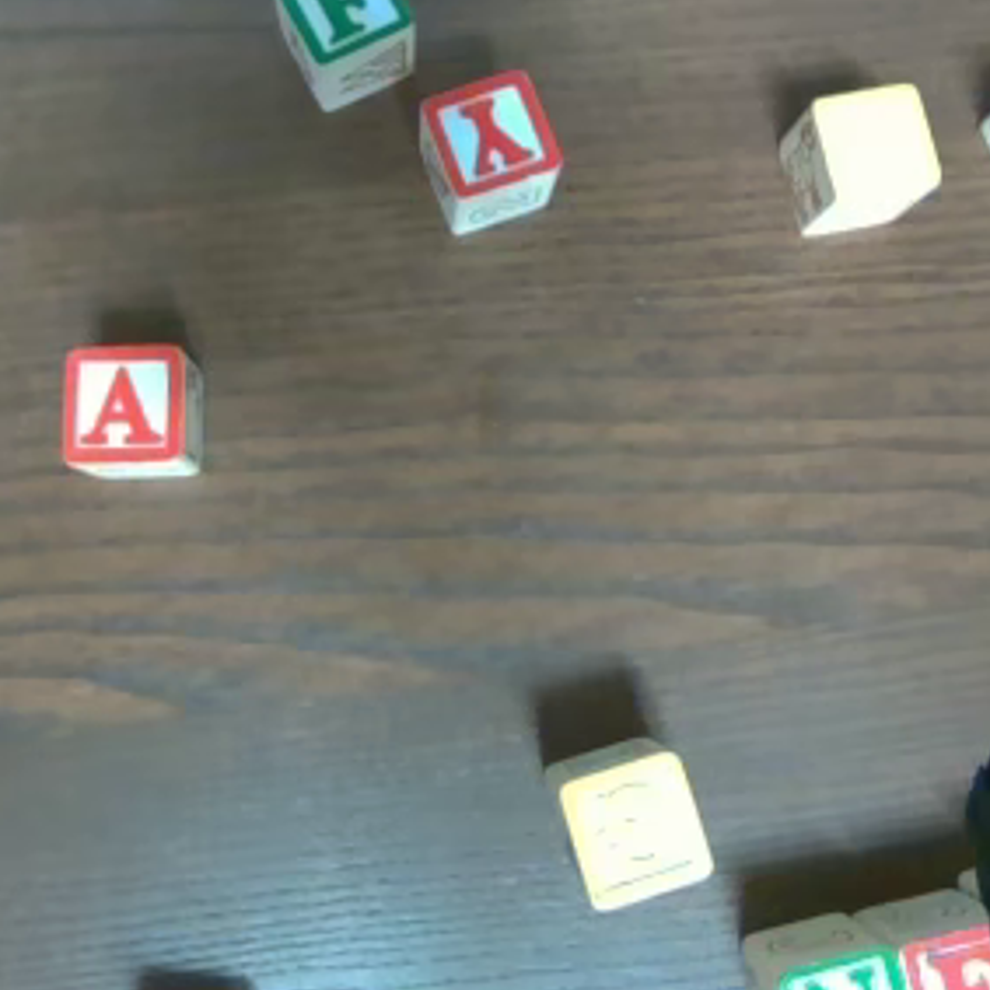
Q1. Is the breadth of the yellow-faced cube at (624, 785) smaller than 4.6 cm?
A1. Yes

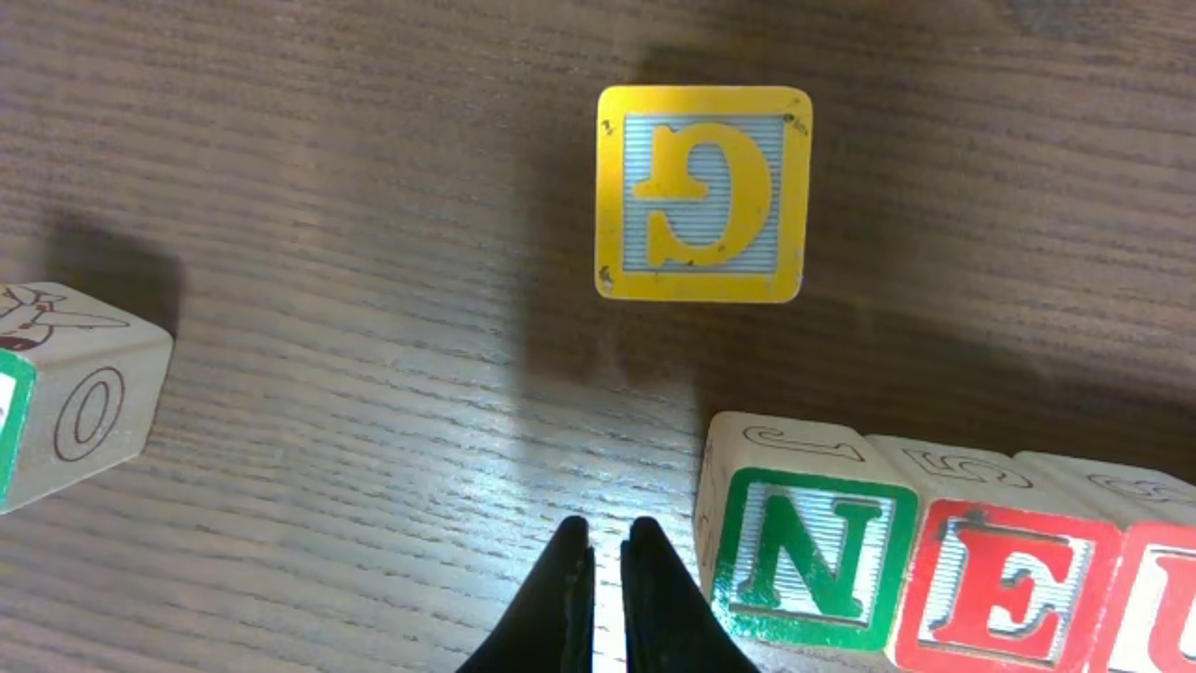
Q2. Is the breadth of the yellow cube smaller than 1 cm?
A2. No

